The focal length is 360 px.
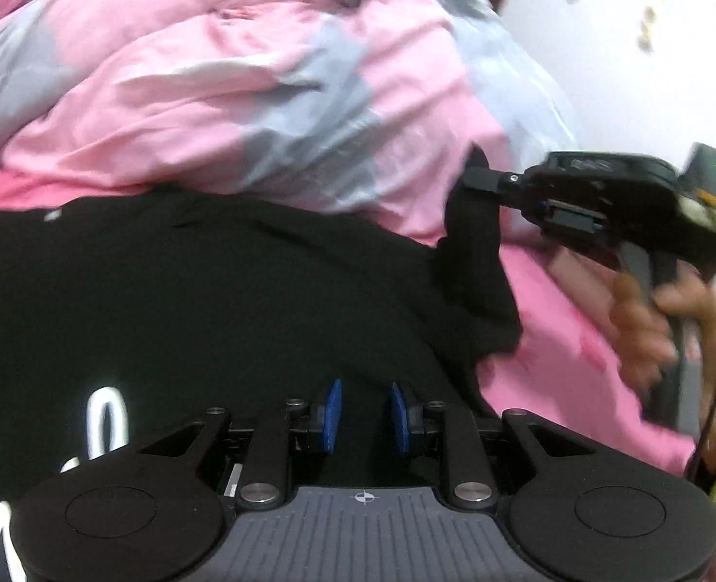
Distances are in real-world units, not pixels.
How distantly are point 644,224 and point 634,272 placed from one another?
3.0cm

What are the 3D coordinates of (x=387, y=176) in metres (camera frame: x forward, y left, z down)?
(0.298, -0.025, -0.098)

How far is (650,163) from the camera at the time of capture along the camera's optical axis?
0.421ft

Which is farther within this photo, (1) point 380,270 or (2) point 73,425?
(1) point 380,270

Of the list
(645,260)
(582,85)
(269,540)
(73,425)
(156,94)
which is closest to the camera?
(269,540)

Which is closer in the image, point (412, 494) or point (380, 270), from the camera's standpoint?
point (412, 494)

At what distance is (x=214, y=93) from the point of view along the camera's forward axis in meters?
0.240

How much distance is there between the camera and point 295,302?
19.4 cm

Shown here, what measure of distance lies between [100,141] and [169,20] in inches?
6.92

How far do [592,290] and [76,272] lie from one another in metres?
0.471

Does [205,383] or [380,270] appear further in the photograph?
[380,270]

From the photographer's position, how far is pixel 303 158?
0.866 feet

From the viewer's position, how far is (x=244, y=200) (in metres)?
0.258

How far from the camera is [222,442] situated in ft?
0.268

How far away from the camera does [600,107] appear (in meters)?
1.028

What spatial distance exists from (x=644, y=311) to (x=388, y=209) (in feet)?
0.720

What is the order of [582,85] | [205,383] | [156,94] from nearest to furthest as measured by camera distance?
[205,383], [156,94], [582,85]

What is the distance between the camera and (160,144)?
0.739 ft

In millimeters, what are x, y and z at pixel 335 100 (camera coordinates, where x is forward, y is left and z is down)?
(261, 19, -152)

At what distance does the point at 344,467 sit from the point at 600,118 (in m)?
1.495

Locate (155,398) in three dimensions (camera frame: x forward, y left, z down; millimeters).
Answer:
(121, 80, 41)

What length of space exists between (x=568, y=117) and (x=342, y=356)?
50.1 cm

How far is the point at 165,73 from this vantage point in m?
0.222
